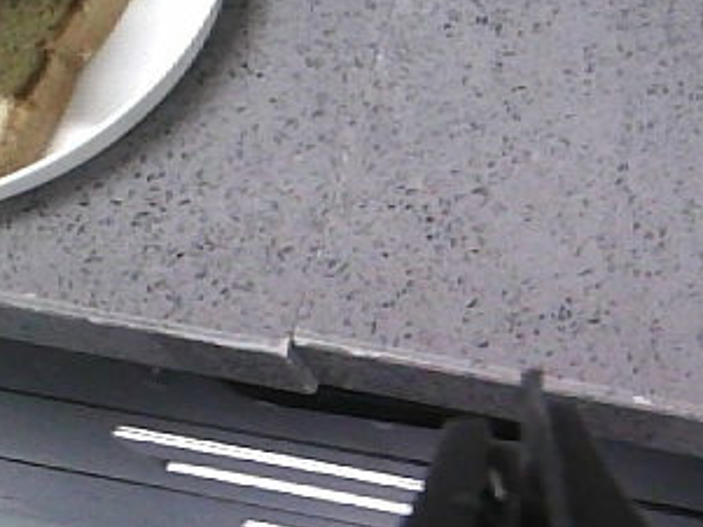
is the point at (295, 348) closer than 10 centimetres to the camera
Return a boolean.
false
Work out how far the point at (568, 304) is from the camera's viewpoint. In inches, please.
12.1 inches
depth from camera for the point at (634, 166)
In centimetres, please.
32.1 centimetres
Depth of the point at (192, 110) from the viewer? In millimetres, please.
354 millimetres
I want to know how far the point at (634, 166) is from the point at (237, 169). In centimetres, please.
11.6 centimetres
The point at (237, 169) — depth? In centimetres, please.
34.4 centimetres
